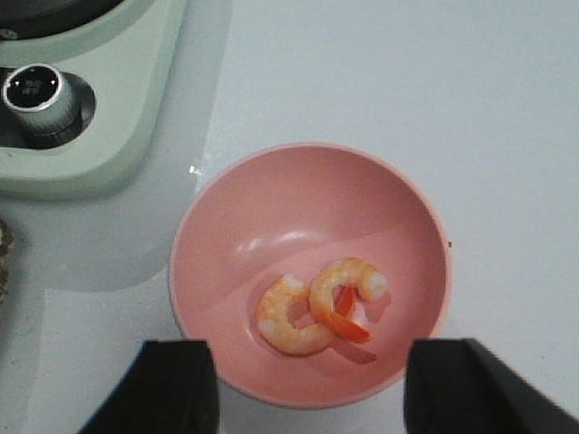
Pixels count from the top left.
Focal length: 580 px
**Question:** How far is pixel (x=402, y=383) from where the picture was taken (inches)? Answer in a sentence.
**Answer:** In this image, the depth of pixel (x=402, y=383) is roughly 12.3 inches.

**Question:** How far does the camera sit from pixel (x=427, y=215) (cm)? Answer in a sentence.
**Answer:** Pixel (x=427, y=215) appears at a camera distance of 29.4 centimetres.

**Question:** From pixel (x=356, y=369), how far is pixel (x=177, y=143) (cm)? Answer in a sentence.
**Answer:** The distance separating pixel (x=356, y=369) and pixel (x=177, y=143) is roughly 18.7 centimetres.

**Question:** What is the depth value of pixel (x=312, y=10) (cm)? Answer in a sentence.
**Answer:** In this image, the depth of pixel (x=312, y=10) is roughly 43.2 centimetres.

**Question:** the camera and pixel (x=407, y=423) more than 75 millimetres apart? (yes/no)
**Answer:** yes

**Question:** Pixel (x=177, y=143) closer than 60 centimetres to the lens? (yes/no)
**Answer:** yes

